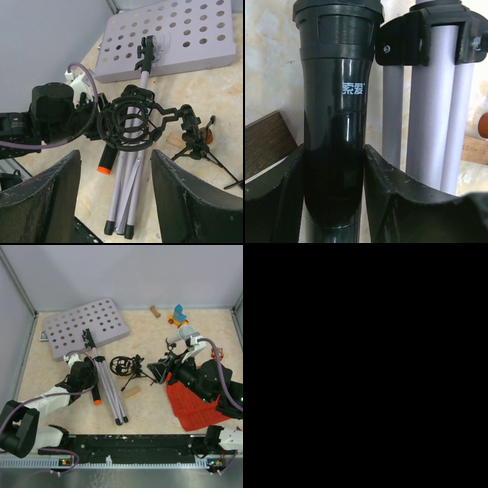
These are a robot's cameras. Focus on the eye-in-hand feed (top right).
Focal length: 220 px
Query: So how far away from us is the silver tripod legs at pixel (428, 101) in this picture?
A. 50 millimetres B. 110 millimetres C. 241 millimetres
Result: B. 110 millimetres
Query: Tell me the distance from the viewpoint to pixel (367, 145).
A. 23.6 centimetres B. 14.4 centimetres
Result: B. 14.4 centimetres
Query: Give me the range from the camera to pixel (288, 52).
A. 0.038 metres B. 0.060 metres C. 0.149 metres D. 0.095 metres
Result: C. 0.149 metres
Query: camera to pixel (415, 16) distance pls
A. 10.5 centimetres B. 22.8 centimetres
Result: A. 10.5 centimetres
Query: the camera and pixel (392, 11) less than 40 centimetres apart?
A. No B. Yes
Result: B. Yes
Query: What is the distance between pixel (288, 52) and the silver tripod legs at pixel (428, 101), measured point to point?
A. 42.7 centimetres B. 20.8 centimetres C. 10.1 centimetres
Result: C. 10.1 centimetres
